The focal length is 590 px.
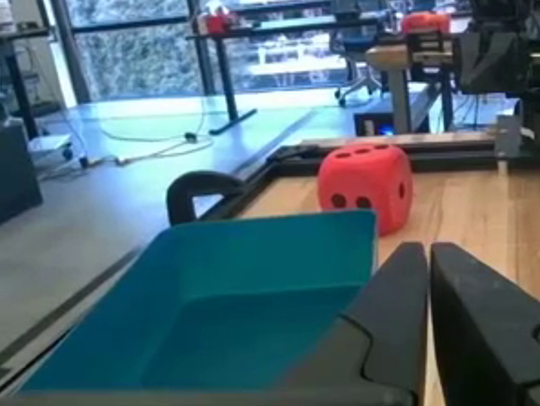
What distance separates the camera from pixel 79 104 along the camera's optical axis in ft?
18.786

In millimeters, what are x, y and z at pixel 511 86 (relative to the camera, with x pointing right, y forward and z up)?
(230, 527, 111)

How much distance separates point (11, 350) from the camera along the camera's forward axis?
2.287 m

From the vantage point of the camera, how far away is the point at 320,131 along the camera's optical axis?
3926 mm

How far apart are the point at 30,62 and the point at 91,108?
0.623m

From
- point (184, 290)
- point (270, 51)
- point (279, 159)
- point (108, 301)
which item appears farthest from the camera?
point (270, 51)

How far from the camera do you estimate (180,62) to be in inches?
203.88

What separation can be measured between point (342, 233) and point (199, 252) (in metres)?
0.124

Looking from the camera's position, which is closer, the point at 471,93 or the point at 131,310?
the point at 131,310

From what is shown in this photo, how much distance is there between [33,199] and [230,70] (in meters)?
1.948

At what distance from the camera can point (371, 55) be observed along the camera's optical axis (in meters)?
2.000

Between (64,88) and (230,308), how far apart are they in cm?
554.9

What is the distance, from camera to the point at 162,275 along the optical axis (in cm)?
50.6

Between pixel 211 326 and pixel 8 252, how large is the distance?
2981 mm

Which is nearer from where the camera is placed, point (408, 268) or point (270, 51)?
point (408, 268)

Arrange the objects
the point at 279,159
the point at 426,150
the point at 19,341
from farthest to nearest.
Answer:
the point at 19,341, the point at 279,159, the point at 426,150

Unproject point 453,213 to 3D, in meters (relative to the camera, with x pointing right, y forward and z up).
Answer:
(0.197, 0.614, -0.012)

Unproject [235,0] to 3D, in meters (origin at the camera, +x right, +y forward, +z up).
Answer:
(-0.268, 4.788, 1.634)

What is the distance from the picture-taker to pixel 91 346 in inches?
16.36

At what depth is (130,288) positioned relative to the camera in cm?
46.7

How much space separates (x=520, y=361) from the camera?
62 millimetres

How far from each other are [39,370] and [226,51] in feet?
15.847
